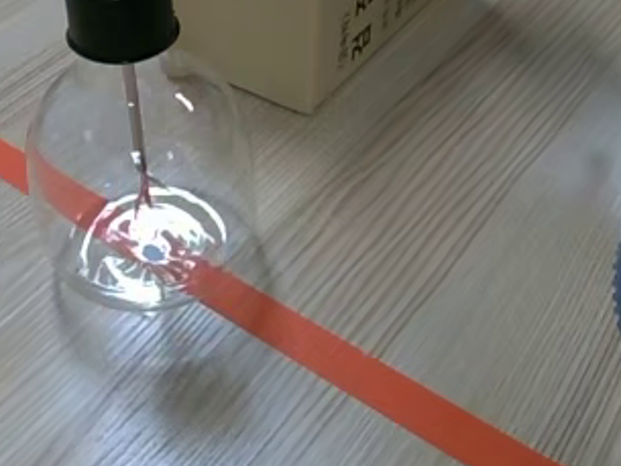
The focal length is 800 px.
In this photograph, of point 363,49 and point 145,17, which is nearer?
point 145,17

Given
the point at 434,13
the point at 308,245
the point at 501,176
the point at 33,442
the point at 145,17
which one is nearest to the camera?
the point at 145,17

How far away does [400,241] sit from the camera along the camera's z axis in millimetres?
371

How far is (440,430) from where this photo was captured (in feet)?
1.01

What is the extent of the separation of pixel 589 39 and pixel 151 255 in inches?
11.94

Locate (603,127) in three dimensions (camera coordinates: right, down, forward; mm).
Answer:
(151, -55, 427)

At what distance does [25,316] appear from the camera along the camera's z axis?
0.34m

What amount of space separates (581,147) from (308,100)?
140 mm

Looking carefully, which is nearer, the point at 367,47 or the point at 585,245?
the point at 585,245

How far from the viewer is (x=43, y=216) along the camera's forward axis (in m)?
0.31

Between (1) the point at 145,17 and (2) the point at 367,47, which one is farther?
(2) the point at 367,47

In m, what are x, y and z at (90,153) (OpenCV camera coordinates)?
(-0.081, -0.029, 0.290)

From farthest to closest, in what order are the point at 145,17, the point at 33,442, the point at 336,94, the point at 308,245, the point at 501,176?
the point at 336,94 > the point at 501,176 > the point at 308,245 > the point at 33,442 > the point at 145,17

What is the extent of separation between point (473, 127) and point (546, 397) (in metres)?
0.16

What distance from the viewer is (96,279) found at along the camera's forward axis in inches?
12.75

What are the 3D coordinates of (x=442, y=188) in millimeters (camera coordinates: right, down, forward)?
(63, -22, 394)

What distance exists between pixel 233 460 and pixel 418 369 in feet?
0.27

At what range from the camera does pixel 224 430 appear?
30.4cm

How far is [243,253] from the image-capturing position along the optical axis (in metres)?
0.36

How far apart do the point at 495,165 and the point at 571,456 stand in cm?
15.4

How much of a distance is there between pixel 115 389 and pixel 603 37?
34.7 centimetres

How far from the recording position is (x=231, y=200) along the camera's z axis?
32.8 cm

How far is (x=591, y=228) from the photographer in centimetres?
37.9
